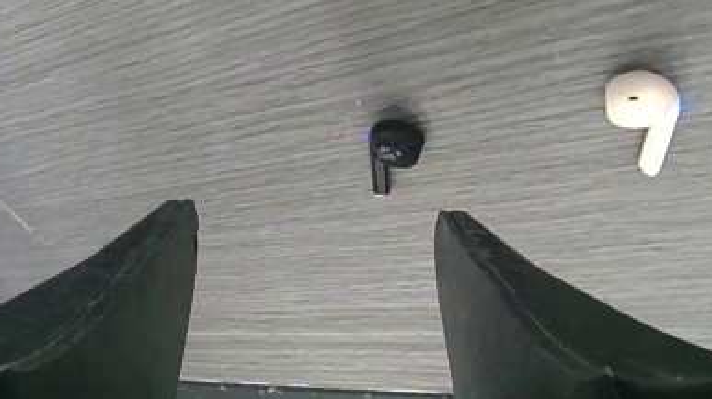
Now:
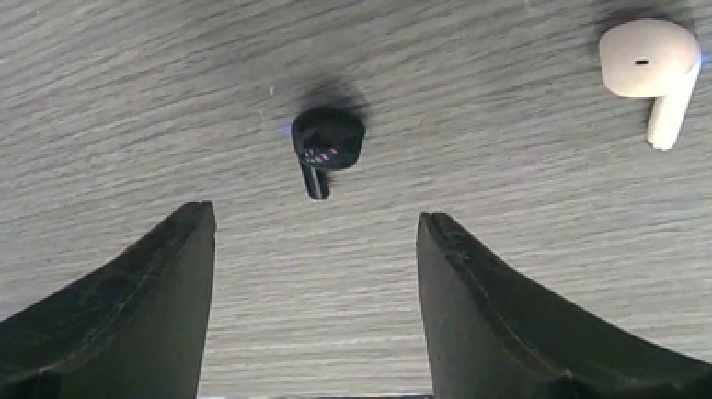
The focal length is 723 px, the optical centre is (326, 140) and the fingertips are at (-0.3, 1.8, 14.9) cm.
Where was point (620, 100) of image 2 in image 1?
[620, 133]
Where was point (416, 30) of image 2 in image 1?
[473, 66]
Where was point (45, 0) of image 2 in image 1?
[199, 17]
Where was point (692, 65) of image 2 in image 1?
[671, 106]
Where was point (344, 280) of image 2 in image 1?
[390, 274]
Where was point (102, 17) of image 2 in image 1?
[239, 33]
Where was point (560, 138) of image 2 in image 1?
[573, 162]
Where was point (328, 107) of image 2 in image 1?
[399, 120]
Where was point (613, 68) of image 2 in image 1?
[614, 104]
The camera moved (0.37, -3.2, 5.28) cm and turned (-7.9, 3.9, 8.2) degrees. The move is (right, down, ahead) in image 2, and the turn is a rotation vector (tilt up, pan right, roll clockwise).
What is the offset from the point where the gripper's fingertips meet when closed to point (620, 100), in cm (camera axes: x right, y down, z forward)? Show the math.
Same point in image 1: (620, 133)
Lens distortion: small
Corrected for the turn = (620, 133) rotated by (7.9, -3.9, -8.2) degrees = (557, -4)
Shift in y = -4 - 100 = -104 px
Pixels from centre = -4 - 140 = -144 px
Depth = (focal length * move down - pixels from centre * move ahead) / shift = (723 * (-3.2) - (-144) * 5.28) / (-104) = (-2313.6 - (-760.32)) / (-104) = -1553.28 / (-104) = 14.9 cm
Right of the camera = (x - centre x) * depth / focal length = (620 - 326) * 14.9 / 723 = 6.1 cm
Down from the camera = (y - centre y) * depth / focal length = (100 - 140) * 14.9 / 723 = -0.8 cm
From the fingertips = (right, down, depth) - fingertips = (6.1, -0.8, 14.9) - (-0.3, 1.8, 14.9) = (6.4, -2.6, 0.0) cm
If I closed now, would that point be between the fingertips? no
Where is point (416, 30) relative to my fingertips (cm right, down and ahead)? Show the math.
Same point in image 1: (473, 66)
Lens distortion: small
Corrected for the turn = (473, 66) rotated by (7.9, -3.9, -8.2) degrees = (406, -52)
Shift in y = -52 - 30 = -82 px
Pixels from centre = -52 - 140 = -192 px
Depth = (focal length * move down - pixels from centre * move ahead) / shift = (723 * (-3.2) - (-192) * 5.28) / (-82) = (-2313.6 - (-1013.76)) / (-82) = -1299.84 / (-82) = 15.9 cm
Right of the camera = (x - centre x) * depth / focal length = (416 - 326) * 15.9 / 723 = 2.0 cm
Down from the camera = (y - centre y) * depth / focal length = (30 - 140) * 15.9 / 723 = -2.4 cm
From the fingertips = (right, down, depth) - fingertips = (2.0, -2.4, 15.9) - (-0.3, 1.8, 14.9) = (2.3, -4.2, 1.0) cm
If I closed now, would that point be between the fingertips? no
